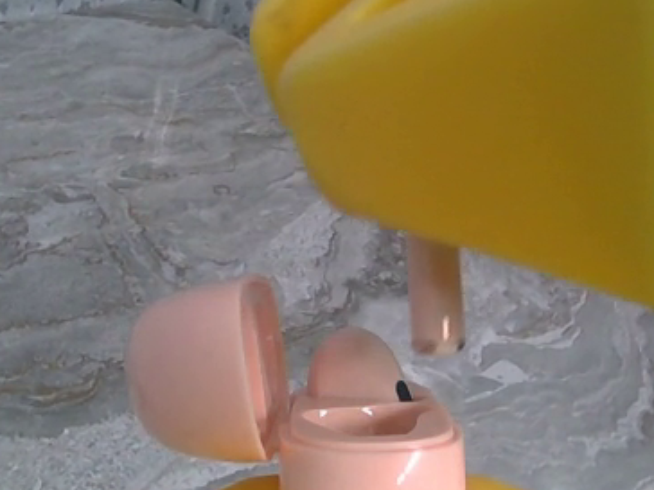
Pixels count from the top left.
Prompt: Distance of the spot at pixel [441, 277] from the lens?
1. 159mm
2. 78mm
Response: 2.

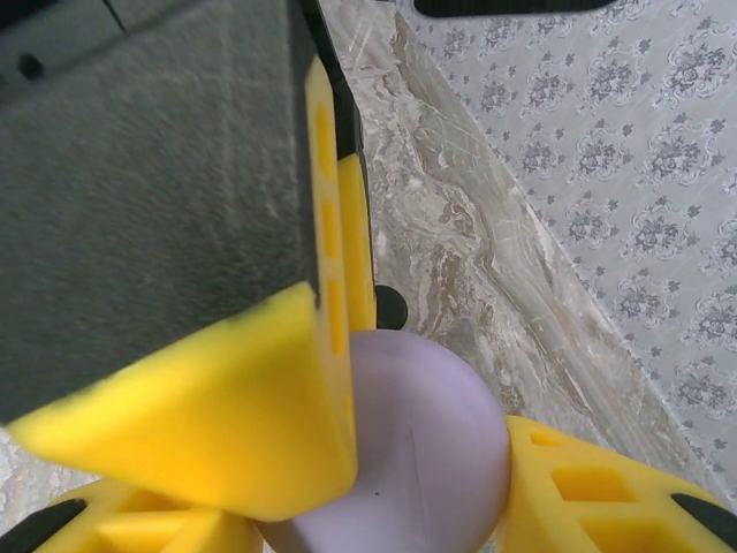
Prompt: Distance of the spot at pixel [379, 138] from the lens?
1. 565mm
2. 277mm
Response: 1.

